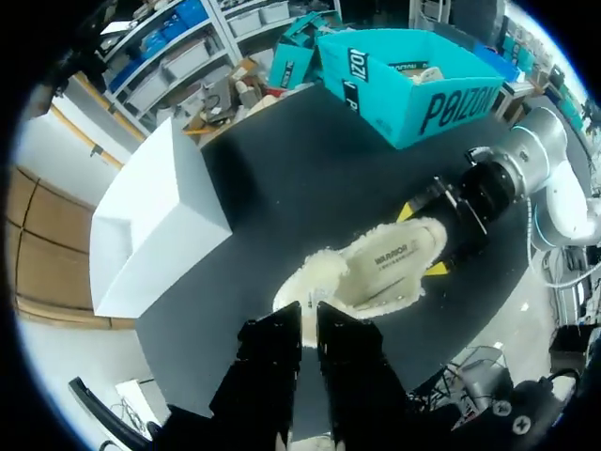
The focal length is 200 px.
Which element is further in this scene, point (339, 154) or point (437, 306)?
point (339, 154)

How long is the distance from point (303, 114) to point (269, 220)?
267mm

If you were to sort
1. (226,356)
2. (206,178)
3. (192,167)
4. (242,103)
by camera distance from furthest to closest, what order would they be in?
(242,103) → (206,178) → (192,167) → (226,356)

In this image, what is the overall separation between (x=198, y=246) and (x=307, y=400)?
0.319m

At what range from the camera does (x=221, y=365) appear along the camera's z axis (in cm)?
27.2

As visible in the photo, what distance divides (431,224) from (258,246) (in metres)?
0.276

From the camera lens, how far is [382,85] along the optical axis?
243 mm

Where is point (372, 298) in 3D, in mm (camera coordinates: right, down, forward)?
(88, 89, 248)

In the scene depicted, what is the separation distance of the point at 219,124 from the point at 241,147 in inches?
51.96

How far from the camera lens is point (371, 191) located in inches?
12.60

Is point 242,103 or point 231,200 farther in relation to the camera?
point 242,103

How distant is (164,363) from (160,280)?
0.200 metres

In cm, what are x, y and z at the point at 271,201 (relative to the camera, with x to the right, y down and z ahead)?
(-6.2, -5.5, 34.7)

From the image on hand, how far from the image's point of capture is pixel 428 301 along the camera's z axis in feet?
0.827

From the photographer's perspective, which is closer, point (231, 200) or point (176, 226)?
point (176, 226)

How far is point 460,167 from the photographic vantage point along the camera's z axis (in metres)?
0.302

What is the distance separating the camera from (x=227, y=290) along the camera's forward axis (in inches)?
12.26

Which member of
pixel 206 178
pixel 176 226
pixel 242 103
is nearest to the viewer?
pixel 176 226

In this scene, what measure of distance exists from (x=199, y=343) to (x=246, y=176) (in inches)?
13.42

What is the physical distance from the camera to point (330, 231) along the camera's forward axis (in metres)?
0.312

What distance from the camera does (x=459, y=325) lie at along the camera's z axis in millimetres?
227

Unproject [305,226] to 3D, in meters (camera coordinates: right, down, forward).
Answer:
(-0.002, -0.009, 0.322)

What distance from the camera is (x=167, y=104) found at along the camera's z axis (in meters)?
1.345
